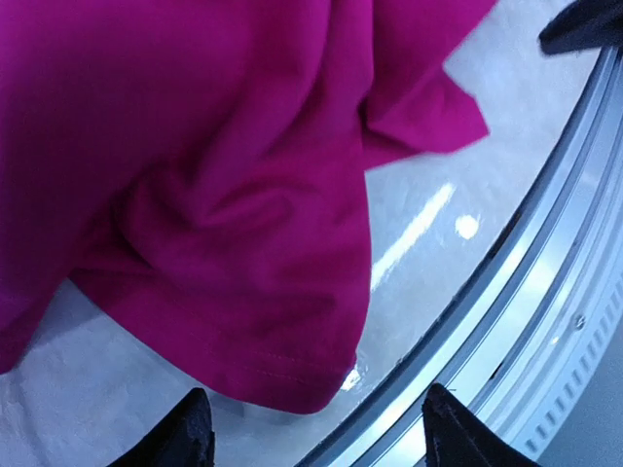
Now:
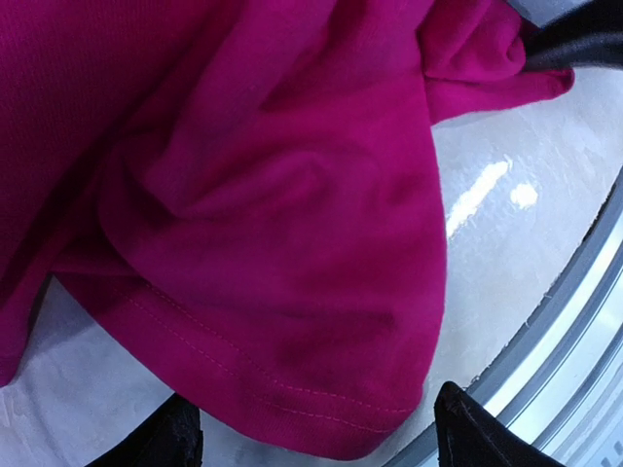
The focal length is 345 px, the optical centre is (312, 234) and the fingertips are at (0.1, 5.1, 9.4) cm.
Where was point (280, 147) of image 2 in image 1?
[263, 184]
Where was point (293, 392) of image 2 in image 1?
[264, 357]
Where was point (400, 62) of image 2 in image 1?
[344, 127]
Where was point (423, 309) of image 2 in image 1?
[355, 294]
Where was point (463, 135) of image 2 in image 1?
[388, 178]
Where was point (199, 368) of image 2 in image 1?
[188, 346]
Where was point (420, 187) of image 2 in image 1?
[353, 213]
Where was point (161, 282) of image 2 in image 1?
[174, 276]
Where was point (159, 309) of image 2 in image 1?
[161, 301]
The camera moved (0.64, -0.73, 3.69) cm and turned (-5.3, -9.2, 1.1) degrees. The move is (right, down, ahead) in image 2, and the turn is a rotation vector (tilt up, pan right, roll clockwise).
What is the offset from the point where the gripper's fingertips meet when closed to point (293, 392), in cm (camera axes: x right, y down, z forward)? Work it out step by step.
Match in image 1: (264, 357)
Lens distortion: small
With the camera's turn undone = (264, 357) rotated by (5.3, 9.2, -1.1) degrees = (322, 321)
Shift in y = 321 - 392 = -71 px
Pixels from centre = 321 - 234 = 87 px
Depth = (focal length * move down - pixels from centre * move ahead) / shift = (345 * (-0.73) - 87 * 3.69) / (-71) = (-251.85 - 321.03) / (-71) = -572.88 / (-71) = 8.1 cm
Right of the camera: about -0.5 cm
Down from the camera: about 4.0 cm
From the fingertips = (right, down, depth) - fingertips = (-0.5, 4.0, 8.1) - (0.1, 5.1, 9.4) = (-0.6, -1.1, -1.3) cm
Between the fingers? maybe
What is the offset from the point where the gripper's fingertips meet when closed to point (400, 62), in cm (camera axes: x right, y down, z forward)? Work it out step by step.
Match in image 1: (344, 127)
Lens distortion: too large to triangulate
Estimated depth: about 8.2 cm
Right of the camera: about 2.4 cm
Down from the camera: about -4.6 cm
From the fingertips = (right, down, depth) - fingertips = (2.4, -4.6, 8.2) - (0.1, 5.1, 9.4) = (2.3, -9.7, -1.2) cm
Between the fingers? no
